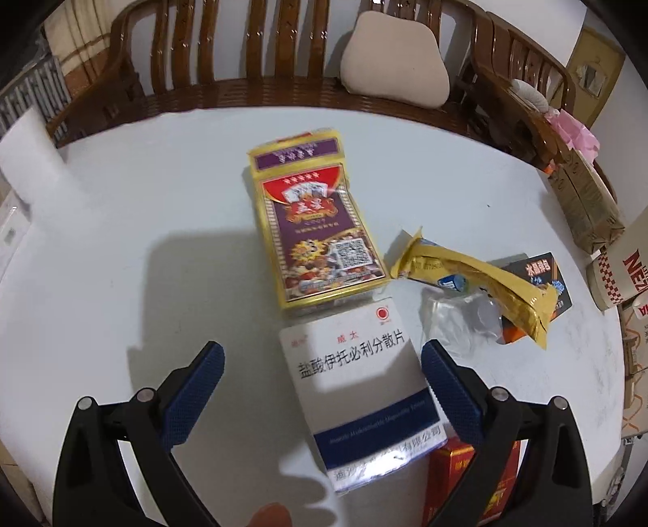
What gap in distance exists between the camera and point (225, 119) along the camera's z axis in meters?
0.22

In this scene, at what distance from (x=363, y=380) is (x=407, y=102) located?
965 mm

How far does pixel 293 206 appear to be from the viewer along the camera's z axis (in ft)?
0.47

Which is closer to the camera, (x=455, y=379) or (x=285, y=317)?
(x=455, y=379)

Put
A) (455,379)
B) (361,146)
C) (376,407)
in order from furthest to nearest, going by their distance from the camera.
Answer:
(361,146) > (376,407) > (455,379)

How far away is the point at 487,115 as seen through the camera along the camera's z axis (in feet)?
2.09

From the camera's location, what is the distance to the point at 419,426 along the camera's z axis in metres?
0.09

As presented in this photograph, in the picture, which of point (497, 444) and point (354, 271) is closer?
point (497, 444)

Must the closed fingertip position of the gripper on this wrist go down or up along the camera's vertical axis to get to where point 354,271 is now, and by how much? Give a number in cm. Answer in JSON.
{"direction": "up", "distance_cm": 3.5}

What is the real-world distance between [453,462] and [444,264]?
10.8 cm

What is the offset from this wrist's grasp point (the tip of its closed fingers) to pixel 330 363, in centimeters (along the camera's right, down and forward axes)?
(0.4, 0.6, -2.4)

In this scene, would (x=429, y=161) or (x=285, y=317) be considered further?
(x=429, y=161)

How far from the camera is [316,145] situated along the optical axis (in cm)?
14.0

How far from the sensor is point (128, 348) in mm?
114

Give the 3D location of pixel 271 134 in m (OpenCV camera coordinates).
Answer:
(-0.049, -0.132, 0.209)

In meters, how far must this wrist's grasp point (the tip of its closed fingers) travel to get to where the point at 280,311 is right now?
0.03

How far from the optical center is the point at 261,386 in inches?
4.58

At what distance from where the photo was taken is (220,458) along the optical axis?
3.76 inches

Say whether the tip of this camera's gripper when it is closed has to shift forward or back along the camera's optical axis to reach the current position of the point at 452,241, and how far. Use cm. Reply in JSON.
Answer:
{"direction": "forward", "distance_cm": 3.8}

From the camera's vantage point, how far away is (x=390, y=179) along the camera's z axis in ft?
0.62

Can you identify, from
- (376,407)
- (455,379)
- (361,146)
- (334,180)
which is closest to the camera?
(455,379)

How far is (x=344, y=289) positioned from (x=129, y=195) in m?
0.20

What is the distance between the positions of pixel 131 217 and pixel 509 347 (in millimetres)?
305

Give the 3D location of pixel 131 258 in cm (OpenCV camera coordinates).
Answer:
(-13.7, -1.1, 14.0)

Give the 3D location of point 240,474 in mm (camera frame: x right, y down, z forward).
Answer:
(-43, 106, 93)

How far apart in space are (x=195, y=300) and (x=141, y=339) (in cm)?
4.5

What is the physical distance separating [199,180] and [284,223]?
9.8 centimetres
